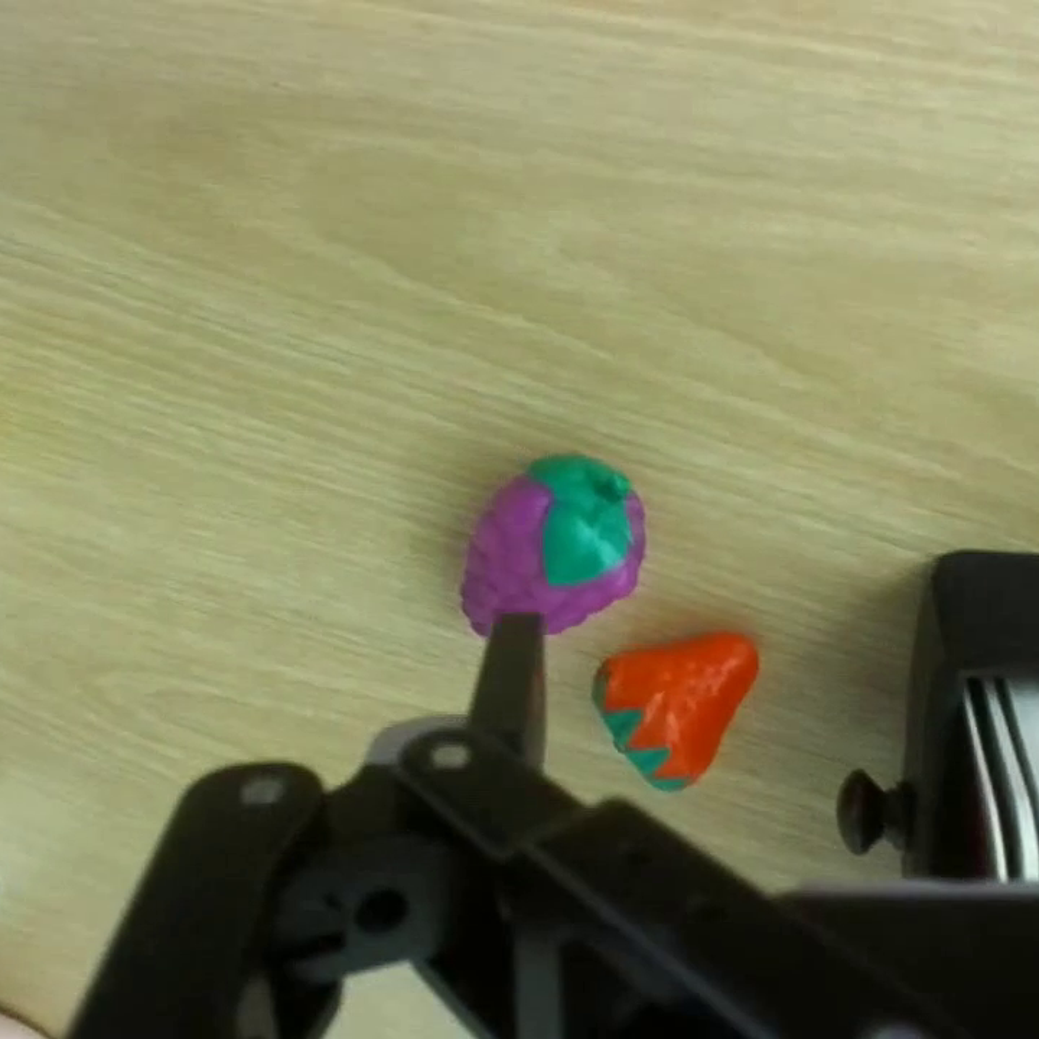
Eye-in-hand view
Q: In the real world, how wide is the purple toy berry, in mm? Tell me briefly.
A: 51 mm or so.
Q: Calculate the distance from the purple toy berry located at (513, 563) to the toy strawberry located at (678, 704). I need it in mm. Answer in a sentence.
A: It comes to 65 mm.
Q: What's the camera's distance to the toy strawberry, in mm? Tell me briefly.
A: Approximately 310 mm.
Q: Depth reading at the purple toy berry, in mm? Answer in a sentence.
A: That's 295 mm.
